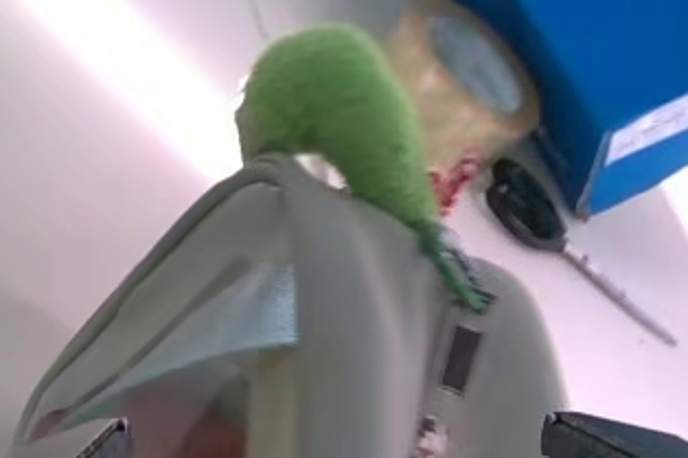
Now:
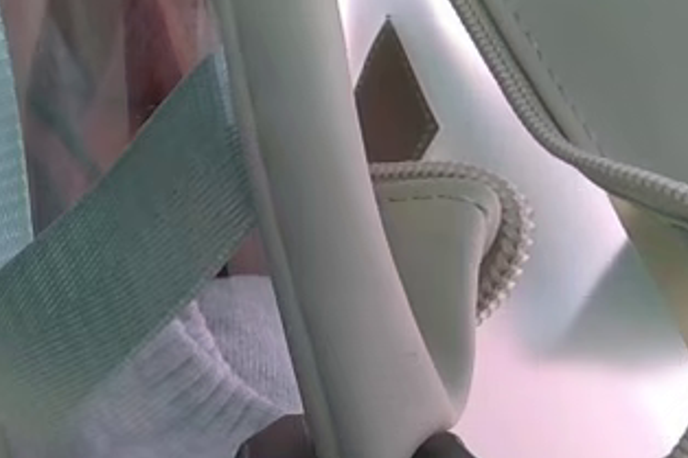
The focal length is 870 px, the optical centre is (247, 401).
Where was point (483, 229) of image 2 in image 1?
moved
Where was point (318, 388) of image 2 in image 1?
moved
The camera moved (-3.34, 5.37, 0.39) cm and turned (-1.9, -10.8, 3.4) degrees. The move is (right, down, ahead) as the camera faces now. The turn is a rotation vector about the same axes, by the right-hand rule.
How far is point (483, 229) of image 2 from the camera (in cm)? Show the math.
Same point in image 1: it moved, so can't triangulate
Estimated depth ≈ 11.9 cm
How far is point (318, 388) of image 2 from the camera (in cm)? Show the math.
Same point in image 1: it moved, so can't triangulate
Estimated depth ≈ 7.6 cm
